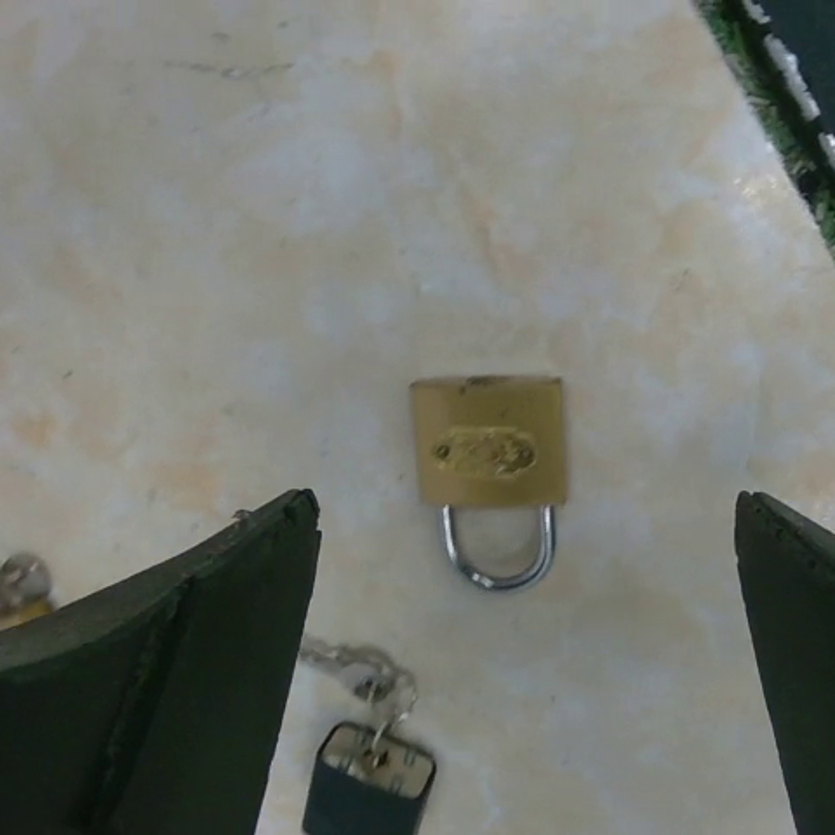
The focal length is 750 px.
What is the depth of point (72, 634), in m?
0.080
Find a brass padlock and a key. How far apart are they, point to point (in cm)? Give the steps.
Brass padlock: pixel (489, 418), depth ≈ 18.0 cm
Key: pixel (373, 778), depth ≈ 21.1 cm
Difference across the image ≈ 10.7 cm
Depth difference = 21.1 - 18.0 = 3.1 cm
Distance = sqrt(difference across the image^2 + depth difference^2) = sqrt(10.7^2 + 3.1^2) = 11.1 cm
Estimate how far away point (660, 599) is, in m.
0.197
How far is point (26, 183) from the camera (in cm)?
19.4
